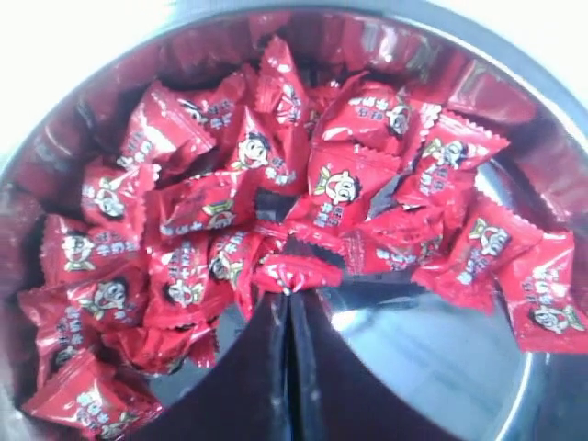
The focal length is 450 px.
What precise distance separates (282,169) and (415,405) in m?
0.107

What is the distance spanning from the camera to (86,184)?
0.160 meters

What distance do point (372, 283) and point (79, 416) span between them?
0.118 metres

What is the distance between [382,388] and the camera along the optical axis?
0.074 metres

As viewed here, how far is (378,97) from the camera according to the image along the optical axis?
0.158 meters

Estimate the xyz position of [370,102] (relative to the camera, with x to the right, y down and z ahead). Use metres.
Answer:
(0.027, -0.034, 0.158)

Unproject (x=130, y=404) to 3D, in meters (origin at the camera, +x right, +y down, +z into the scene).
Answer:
(-0.060, 0.076, 0.170)

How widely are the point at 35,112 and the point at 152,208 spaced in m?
0.046

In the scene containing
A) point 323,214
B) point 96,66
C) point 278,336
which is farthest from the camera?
point 323,214

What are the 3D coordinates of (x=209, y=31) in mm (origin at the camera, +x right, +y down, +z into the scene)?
(-27, -54, 146)

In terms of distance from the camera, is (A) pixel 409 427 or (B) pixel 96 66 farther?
(B) pixel 96 66

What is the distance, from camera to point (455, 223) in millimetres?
156

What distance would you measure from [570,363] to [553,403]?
1.7 centimetres

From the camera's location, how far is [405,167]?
6.45 inches

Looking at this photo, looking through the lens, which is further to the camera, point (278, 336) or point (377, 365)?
point (377, 365)

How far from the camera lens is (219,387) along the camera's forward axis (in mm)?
73

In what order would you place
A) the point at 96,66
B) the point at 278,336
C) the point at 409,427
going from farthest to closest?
the point at 96,66, the point at 278,336, the point at 409,427

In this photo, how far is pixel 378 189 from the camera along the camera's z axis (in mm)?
162

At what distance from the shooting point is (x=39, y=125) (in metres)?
0.145

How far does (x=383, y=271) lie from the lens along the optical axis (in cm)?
16.5

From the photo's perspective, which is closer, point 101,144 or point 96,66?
point 96,66

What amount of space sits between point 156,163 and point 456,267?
108 millimetres

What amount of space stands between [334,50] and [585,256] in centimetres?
11.1
